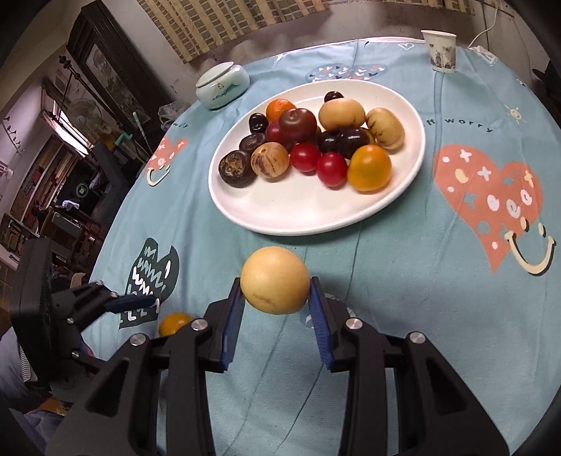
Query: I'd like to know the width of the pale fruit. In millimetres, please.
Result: 36 mm
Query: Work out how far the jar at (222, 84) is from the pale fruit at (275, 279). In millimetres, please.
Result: 471 mm
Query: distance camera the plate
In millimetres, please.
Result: 207 mm
